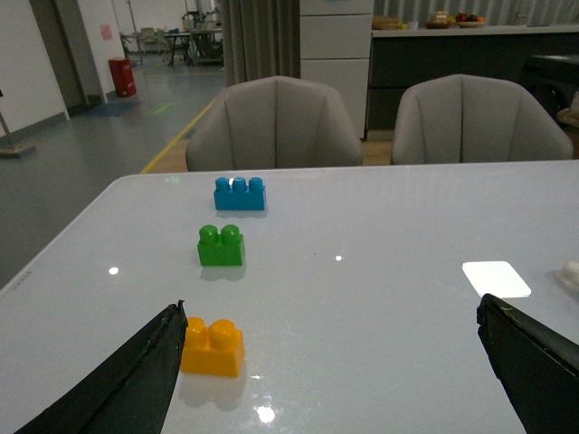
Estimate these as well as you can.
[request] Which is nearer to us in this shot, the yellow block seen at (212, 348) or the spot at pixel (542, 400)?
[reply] the spot at pixel (542, 400)
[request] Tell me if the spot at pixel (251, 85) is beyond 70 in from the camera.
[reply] no
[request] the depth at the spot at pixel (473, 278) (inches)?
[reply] ~20.0 in
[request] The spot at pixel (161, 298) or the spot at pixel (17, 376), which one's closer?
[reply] the spot at pixel (17, 376)
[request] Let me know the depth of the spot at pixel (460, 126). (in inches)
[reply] ~40.0 in
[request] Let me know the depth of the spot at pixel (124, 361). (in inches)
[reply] ~3.0 in
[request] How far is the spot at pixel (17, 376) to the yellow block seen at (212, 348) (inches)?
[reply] ~8.9 in
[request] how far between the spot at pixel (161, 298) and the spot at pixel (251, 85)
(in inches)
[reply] ~27.6 in
